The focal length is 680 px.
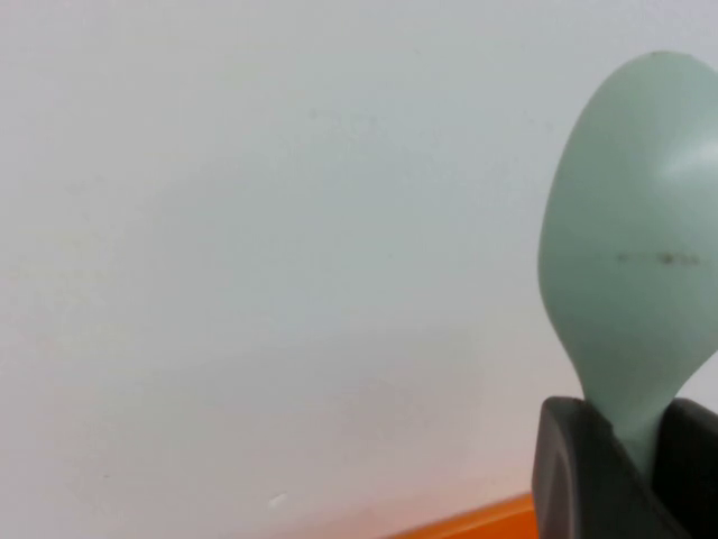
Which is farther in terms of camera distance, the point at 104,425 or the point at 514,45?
the point at 514,45

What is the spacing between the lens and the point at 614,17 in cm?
22.9

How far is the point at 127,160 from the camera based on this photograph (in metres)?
0.168

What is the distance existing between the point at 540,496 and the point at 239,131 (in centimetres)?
11.8

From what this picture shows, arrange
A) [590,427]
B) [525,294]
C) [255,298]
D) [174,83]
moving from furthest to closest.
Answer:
[525,294]
[255,298]
[174,83]
[590,427]

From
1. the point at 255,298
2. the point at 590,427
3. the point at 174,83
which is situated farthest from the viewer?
the point at 255,298

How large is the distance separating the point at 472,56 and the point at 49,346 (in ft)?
0.476

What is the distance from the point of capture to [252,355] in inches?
7.85

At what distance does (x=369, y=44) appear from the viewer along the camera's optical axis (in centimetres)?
19.0

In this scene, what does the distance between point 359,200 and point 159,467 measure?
0.318 ft

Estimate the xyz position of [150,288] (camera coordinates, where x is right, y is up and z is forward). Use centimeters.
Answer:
(-5.4, -0.3, 18.0)

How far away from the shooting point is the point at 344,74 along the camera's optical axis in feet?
0.619

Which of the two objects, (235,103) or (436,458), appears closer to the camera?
(235,103)

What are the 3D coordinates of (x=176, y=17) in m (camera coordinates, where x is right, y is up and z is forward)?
(-0.043, 0.063, 0.165)

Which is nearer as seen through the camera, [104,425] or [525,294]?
[104,425]

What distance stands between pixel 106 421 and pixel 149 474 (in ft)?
0.073

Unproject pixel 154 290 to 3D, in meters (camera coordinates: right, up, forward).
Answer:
(-0.053, -0.003, 0.181)

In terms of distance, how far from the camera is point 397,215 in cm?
21.0

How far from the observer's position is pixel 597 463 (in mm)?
87

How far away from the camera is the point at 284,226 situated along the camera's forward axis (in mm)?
193

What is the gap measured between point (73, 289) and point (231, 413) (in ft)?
0.194

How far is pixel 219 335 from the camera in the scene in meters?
0.193

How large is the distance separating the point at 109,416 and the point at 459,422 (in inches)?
4.88
